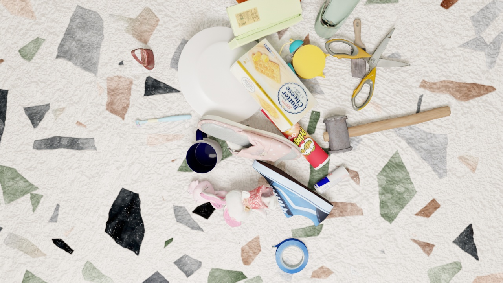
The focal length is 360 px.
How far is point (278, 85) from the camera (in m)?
0.85
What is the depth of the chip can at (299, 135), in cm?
93.8
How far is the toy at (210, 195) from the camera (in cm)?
97.1
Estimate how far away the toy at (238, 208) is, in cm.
92.0
